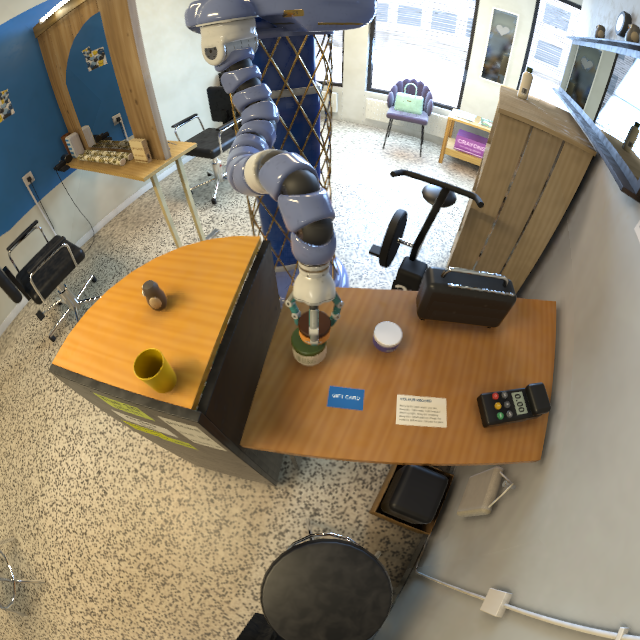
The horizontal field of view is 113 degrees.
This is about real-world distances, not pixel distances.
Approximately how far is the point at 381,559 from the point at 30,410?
7.405 ft

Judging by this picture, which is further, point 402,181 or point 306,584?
point 402,181

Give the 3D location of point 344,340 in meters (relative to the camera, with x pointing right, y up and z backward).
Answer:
(0.064, -0.054, -0.845)

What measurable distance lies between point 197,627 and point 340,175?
3433 mm

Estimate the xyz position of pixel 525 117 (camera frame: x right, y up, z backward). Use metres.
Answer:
(0.743, 0.732, -0.842)

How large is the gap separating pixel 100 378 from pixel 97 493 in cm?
129.8

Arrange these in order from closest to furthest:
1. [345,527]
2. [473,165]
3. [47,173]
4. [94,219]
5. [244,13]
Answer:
[244,13] < [345,527] < [47,173] < [94,219] < [473,165]

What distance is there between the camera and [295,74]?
98.2cm

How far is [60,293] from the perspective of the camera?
168.9 centimetres

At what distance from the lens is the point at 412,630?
2.227ft

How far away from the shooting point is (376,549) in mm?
1170

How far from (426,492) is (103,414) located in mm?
1713

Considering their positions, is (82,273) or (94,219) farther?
(94,219)

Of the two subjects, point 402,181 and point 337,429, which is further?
point 402,181

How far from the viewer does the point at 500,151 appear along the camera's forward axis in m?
0.999

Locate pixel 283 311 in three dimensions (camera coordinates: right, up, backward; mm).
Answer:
(-102, 24, -899)

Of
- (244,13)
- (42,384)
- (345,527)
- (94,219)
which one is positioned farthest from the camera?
(94,219)

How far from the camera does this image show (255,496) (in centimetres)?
131.7

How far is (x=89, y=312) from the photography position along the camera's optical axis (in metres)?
0.628

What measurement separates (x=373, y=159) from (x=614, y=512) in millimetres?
3383

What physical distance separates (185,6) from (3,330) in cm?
344.5

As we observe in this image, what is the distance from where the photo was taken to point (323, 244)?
22.54 inches

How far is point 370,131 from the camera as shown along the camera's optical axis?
138.47 inches
